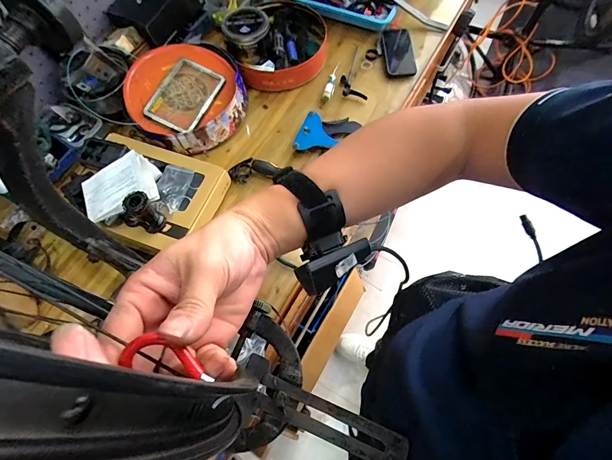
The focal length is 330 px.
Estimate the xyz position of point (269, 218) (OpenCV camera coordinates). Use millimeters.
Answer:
(-29, -9, 264)

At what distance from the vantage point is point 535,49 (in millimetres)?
2056

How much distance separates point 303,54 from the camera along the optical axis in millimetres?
954

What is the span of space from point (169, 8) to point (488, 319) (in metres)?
1.041

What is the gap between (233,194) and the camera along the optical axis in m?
0.796

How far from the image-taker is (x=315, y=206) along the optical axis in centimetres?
27.3

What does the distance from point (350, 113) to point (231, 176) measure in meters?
0.357

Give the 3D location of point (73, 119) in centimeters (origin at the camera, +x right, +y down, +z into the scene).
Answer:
(-60.2, -28.4, 86.4)

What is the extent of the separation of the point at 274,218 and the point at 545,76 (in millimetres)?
2726

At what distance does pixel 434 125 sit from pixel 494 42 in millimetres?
2172

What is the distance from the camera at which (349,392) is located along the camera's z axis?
1.315 m

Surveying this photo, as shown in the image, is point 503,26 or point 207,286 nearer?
point 207,286

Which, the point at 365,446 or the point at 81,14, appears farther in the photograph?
the point at 81,14

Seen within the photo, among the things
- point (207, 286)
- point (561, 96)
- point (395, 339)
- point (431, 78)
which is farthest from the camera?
point (431, 78)

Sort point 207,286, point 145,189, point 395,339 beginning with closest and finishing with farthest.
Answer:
1. point 207,286
2. point 395,339
3. point 145,189

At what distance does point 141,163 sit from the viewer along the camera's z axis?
2.267 feet

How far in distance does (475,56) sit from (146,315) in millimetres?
2238

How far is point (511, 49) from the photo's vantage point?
2.013m

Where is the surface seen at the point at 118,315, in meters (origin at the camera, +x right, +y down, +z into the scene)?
(-0.107, 0.049, 0.192)

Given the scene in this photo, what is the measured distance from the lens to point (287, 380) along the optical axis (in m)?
0.296

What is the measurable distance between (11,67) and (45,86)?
0.743 meters

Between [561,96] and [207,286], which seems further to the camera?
[561,96]

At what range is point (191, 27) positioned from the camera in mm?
950
